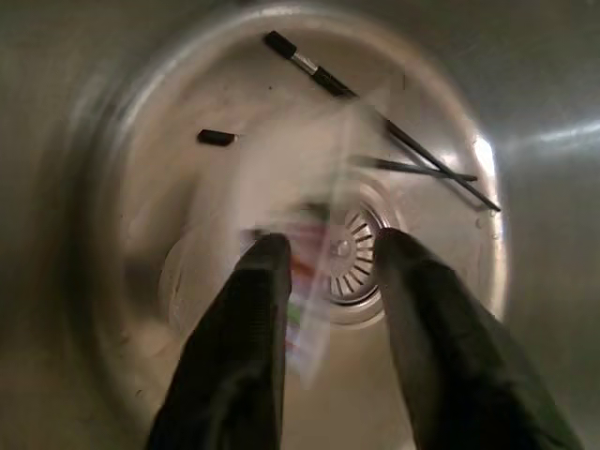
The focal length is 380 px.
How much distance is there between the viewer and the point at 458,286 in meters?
0.084

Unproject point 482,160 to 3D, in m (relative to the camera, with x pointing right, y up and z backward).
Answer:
(0.140, 0.045, -0.291)

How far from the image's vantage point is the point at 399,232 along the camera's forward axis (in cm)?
10.1

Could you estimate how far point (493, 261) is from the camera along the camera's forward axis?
300 mm

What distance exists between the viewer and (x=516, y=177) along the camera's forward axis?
28.6 cm

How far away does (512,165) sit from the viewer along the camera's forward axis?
0.935ft

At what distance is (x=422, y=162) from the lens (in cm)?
27.7

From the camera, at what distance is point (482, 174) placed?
0.294 meters

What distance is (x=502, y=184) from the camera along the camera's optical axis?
292 mm

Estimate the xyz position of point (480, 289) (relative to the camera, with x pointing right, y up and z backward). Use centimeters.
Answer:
(14.1, -5.4, -29.7)

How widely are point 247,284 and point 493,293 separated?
11.10 inches

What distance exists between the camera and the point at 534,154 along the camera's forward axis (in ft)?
0.901

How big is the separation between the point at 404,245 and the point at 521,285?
0.247 meters

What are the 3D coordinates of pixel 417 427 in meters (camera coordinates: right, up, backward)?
(0.022, -0.038, -0.069)
